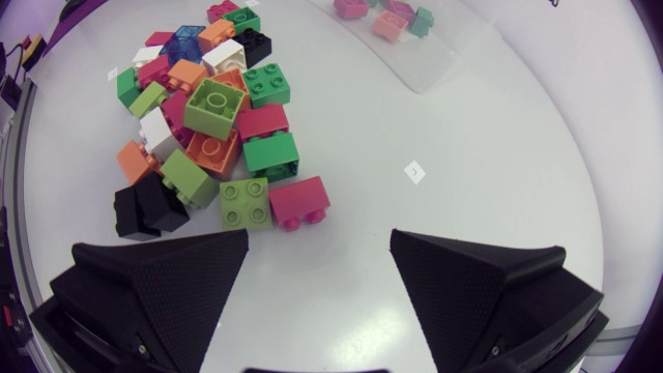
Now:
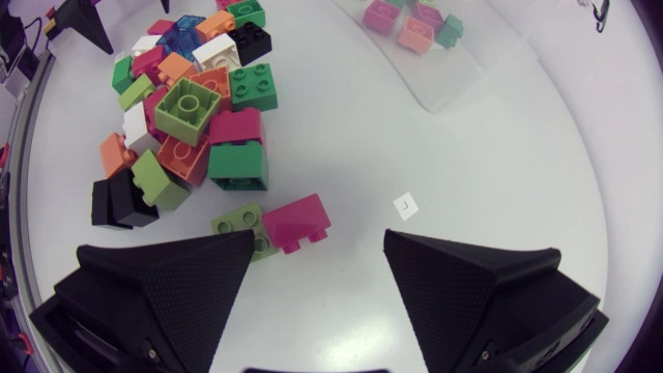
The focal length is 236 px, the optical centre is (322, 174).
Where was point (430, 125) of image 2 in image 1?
[420, 104]
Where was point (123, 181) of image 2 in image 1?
[153, 184]
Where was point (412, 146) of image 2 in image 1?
[409, 122]
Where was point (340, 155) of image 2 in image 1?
[352, 137]
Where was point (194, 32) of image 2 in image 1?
[197, 40]
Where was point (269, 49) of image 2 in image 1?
[270, 52]
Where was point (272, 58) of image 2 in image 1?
[274, 60]
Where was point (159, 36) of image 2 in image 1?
[160, 47]
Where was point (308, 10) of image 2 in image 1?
[295, 15]
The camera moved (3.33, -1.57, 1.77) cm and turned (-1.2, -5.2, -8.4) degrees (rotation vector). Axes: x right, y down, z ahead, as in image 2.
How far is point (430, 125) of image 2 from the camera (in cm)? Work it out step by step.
Same point in image 1: (420, 104)
Lens distortion: too large to triangulate
Depth by eye: about 18.3 cm
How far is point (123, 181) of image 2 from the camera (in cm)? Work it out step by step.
Same point in image 1: (153, 184)
Lens distortion: too large to triangulate
Depth by eye: about 11.2 cm
